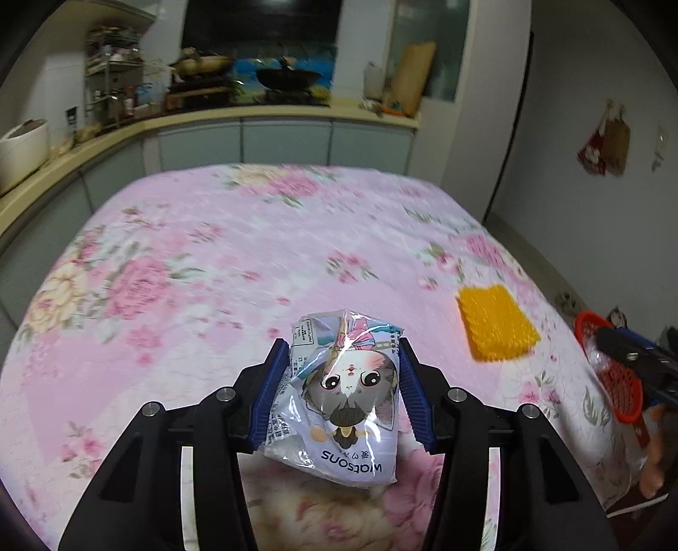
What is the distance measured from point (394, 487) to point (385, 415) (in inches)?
2.76

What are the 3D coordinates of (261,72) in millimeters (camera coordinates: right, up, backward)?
(-345, 937, -852)

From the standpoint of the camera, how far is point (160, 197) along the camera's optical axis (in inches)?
12.37

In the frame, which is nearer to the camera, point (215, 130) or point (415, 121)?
point (215, 130)

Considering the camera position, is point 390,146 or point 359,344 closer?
point 359,344

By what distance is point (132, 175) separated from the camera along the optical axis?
70.3cm

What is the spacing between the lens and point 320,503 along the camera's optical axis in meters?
0.101

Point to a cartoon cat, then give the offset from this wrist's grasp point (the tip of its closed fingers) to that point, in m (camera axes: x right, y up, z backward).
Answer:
[345,394], offset (0.003, -0.008, 0.037)

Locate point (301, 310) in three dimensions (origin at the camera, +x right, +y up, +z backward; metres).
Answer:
(-0.029, -0.022, -0.207)

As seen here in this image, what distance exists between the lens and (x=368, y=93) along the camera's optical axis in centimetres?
121.2

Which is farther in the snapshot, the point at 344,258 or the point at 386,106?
the point at 386,106

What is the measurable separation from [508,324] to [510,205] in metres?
2.366

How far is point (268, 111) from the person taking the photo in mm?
825

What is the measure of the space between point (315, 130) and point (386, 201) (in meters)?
0.744

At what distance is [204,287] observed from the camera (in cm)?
20.9

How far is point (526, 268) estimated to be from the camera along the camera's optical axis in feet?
5.313

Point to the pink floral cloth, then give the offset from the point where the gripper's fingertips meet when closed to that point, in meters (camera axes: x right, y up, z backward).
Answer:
[212,271], offset (-0.118, 0.045, -0.095)

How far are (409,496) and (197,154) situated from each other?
114.9 cm

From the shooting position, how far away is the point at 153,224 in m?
0.266
